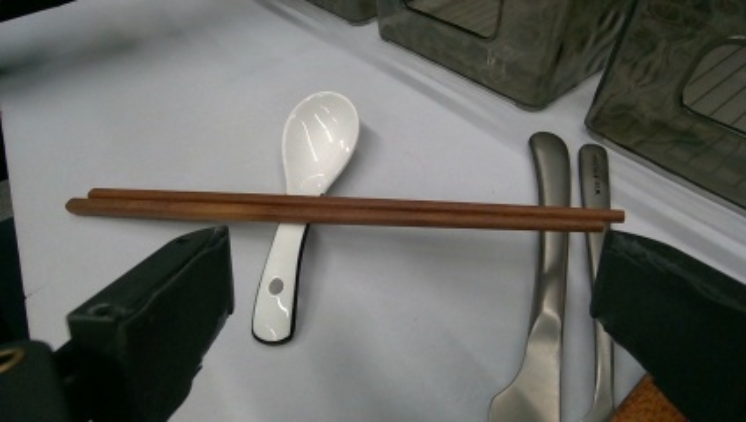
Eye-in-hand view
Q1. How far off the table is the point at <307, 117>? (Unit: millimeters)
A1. Its height is 17 mm.

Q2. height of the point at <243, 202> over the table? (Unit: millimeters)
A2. Its height is 17 mm.

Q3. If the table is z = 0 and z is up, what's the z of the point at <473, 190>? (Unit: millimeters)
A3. It's 0 mm up.

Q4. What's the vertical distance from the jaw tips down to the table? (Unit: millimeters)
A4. The tips are 48 mm up.

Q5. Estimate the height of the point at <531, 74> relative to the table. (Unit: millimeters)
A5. It's 23 mm up.

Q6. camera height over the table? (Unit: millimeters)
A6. It's 138 mm up.

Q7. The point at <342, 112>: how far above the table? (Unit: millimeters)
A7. It's 20 mm up.

